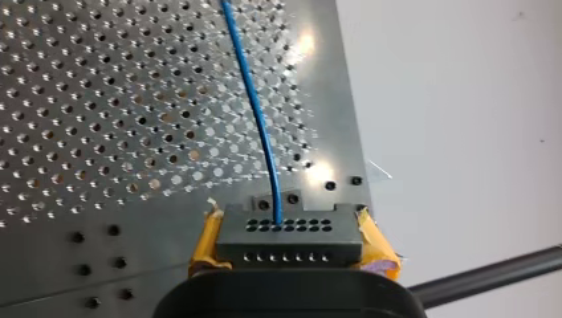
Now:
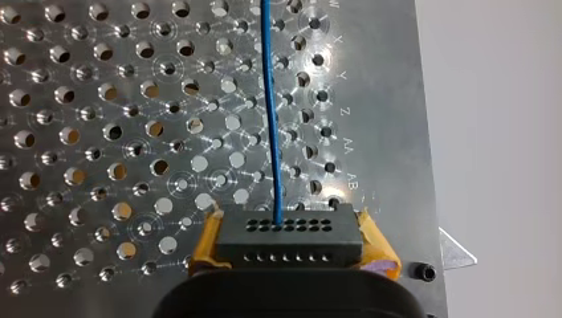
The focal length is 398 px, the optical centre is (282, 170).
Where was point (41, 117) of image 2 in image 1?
[147, 107]
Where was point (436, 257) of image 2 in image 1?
[363, 173]
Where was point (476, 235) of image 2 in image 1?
[389, 162]
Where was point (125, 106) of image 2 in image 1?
[189, 99]
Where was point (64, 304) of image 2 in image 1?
[166, 204]
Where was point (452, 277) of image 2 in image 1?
[376, 189]
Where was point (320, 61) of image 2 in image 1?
[291, 67]
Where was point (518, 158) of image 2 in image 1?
[413, 115]
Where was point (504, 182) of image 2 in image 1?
[405, 130]
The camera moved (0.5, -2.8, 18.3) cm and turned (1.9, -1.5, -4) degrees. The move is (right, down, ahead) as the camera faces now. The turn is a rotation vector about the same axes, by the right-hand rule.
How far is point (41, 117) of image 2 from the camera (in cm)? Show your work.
In image 1: (147, 107)
Lens distortion: small
Without the rotation = (147, 107) rotated by (-1.9, 1.5, 4) degrees = (163, 112)
Parallax in x = 163 − 41 = 122 px
Pixels from centre = 163 − 282 = -119 px
Depth = (focal length × move right − pixels from centre × move ahead) / parallax = (398 × 0.5 − (-119) × 18.3) / 122 = (199 − (-2177.7)) / 122 = 2376.7 / 122 = 19.5 cm
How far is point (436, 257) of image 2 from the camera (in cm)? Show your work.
In image 1: (363, 173)
Lens distortion: small
Without the rotation = (363, 173) rotated by (-1.9, 1.5, 4) degrees = (373, 192)
Parallax in y = 192 − 257 = -65 px
Pixels from centre = 192 − 170 = 22 px
Depth = (focal length × move down − pixels from centre × move ahead) / parallax = (398 × (-2.8) − 22 × 18.3) / (-65) = (-1114.4 − 402.6) / (-65) = -1517 / (-65) = 23.3 cm
